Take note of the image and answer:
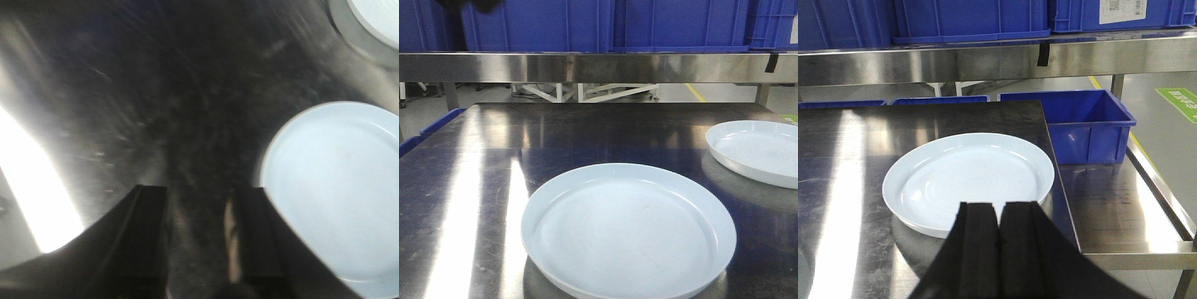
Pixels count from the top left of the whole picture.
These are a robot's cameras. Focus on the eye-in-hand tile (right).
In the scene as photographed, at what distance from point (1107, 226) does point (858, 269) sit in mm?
710

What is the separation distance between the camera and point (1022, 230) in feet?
0.316

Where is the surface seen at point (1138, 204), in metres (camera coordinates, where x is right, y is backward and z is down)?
(0.405, -0.894, 0.191)

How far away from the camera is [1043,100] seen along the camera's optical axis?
3.681 feet

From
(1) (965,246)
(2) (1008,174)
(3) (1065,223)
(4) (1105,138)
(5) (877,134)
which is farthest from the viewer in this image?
(4) (1105,138)

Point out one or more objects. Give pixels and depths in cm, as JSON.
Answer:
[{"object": "blue crate", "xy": [1079, 15], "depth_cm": 66.6}, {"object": "shelf", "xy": [984, 62], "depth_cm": 54.4}]

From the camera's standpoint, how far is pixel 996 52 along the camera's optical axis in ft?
1.759

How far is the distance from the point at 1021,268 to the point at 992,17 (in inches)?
25.39

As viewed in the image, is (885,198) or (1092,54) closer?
(885,198)

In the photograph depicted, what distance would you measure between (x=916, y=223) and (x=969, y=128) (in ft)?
0.739

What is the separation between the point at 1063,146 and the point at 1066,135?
42 millimetres

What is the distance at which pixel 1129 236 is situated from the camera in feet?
2.589

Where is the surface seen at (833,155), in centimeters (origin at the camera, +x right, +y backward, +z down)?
(-23.3, -44.5, 2.5)

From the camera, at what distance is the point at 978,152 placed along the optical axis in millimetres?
414

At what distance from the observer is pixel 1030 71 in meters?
0.545

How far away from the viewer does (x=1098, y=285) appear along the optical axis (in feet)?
0.228

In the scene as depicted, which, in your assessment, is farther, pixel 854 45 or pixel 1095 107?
pixel 1095 107

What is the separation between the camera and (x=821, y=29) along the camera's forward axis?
0.586 meters
